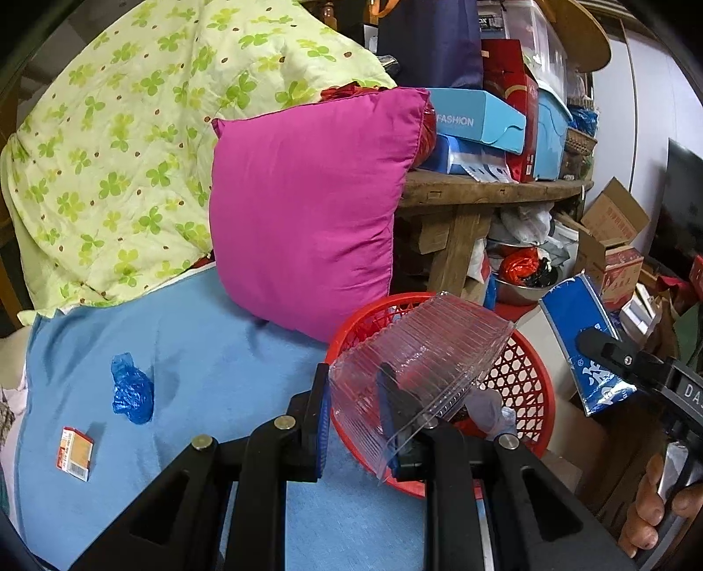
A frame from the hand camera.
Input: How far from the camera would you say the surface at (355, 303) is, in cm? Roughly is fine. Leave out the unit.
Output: 34
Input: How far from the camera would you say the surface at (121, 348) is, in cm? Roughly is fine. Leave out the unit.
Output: 43
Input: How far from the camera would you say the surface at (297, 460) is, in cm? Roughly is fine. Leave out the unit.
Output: 7
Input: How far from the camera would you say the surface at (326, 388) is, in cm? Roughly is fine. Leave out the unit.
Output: 10
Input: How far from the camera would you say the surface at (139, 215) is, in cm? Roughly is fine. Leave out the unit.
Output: 68
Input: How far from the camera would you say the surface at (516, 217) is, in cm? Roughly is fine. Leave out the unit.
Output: 94
